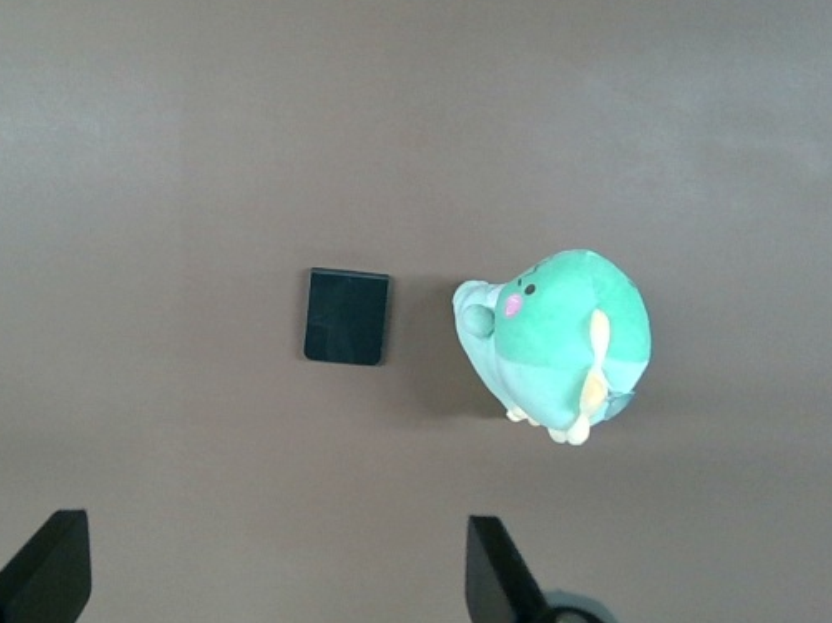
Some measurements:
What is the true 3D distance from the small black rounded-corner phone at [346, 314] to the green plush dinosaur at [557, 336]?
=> Around 22.1 cm, point to point.
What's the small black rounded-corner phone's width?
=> Close to 7.5 cm.
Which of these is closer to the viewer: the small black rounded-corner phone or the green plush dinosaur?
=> The green plush dinosaur is closer to the camera.
